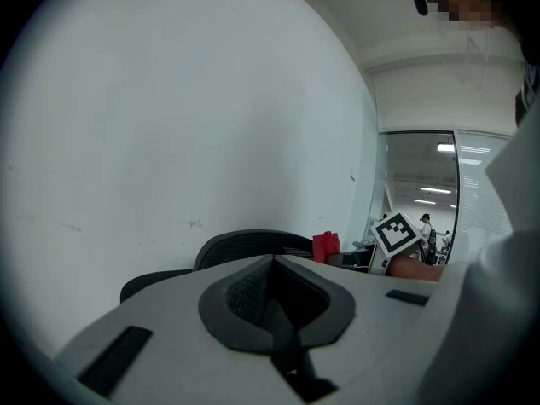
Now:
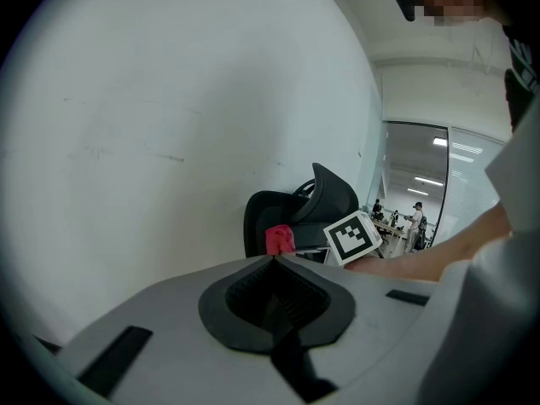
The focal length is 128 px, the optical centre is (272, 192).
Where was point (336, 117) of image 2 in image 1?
[306, 136]
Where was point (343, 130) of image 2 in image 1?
[321, 153]
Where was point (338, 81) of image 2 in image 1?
[308, 88]
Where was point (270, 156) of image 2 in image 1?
[174, 216]
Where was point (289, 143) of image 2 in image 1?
[208, 192]
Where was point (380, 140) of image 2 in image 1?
[379, 155]
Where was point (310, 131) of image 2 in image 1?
[250, 166]
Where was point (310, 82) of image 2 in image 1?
[252, 93]
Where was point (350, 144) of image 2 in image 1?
[335, 168]
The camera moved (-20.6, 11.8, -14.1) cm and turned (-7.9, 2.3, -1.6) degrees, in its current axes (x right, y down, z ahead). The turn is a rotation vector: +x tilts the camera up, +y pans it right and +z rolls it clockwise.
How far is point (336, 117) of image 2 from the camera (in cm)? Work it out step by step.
Same point in image 1: (306, 136)
Lens distortion: too large to triangulate
Depth by eye: about 55.0 cm
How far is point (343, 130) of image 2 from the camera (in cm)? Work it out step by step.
Same point in image 1: (321, 153)
Lens distortion: too large to triangulate
Depth by eye: about 62.0 cm
